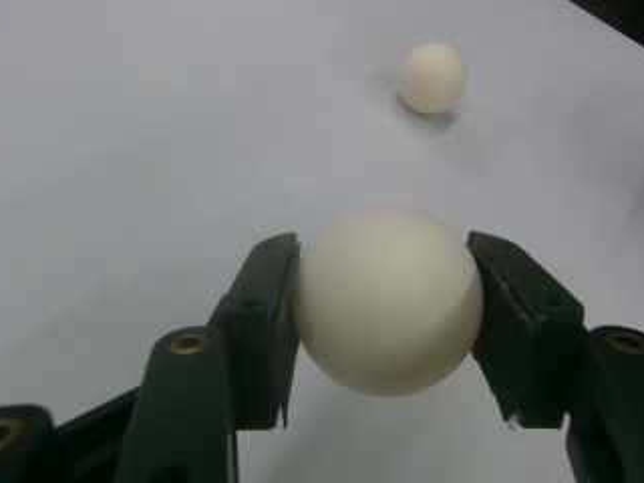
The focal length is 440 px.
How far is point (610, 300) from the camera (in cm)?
22.7
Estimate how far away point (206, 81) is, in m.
0.240
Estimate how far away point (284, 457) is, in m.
0.153
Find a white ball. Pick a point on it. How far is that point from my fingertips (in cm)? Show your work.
Where the fingertips would meet: at (377, 270), depth ~ 11.4 cm
White ball: at (389, 284), depth ~ 7.0 cm
Ahead = object depth - fingertip depth = 7.0 - 11.4 = -4.4 cm
Right of the fingertips ~ -0.2 cm
Down from the fingertips ~ -0.1 cm
Total distance = sqrt(ahead**2 + right**2 + down**2) = sqrt((-4.4)**2 + (-0.2)**2 + (-0.1)**2) = 4.4 cm
